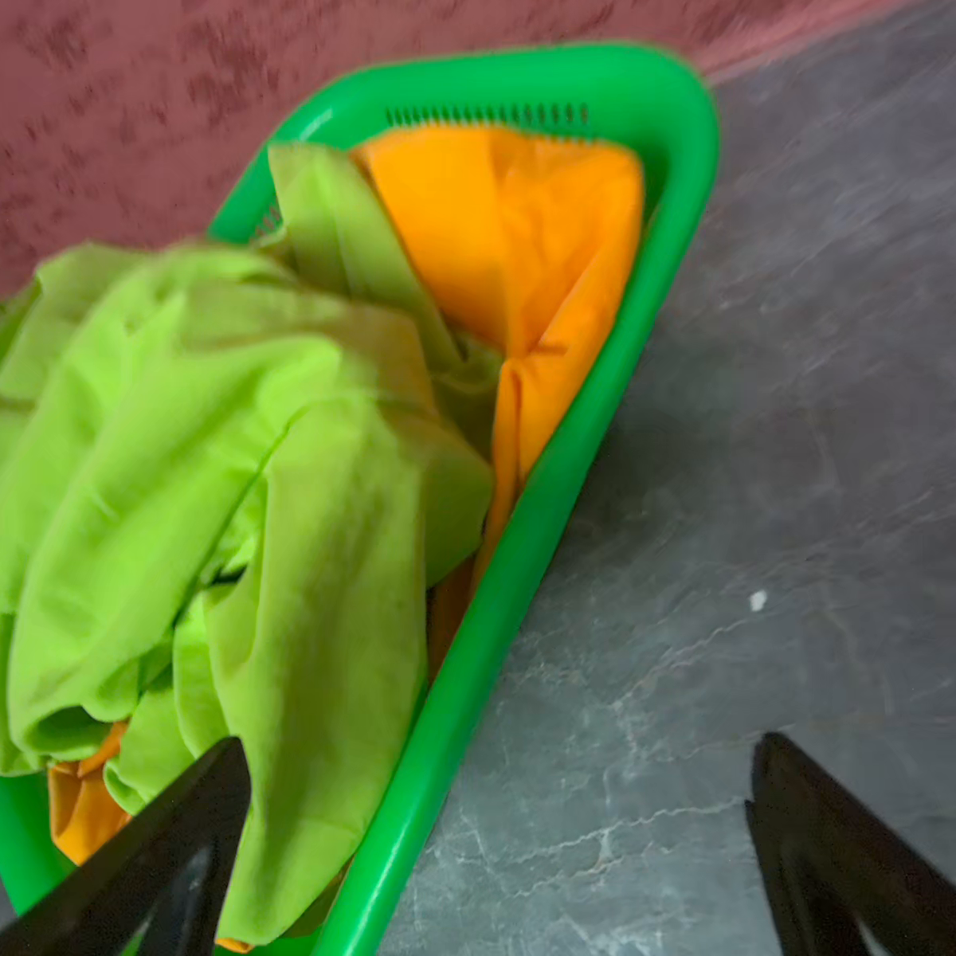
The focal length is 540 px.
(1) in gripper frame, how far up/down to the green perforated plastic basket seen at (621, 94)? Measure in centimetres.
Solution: Move the gripper 11.5 cm up.
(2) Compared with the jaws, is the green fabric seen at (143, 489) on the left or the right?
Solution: Should be left.
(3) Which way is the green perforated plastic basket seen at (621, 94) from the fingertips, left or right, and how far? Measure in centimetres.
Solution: Close to 5.5 cm right.
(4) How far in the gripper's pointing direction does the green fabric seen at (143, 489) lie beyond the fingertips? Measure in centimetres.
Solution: Roughly 6.8 cm ahead of the tips.
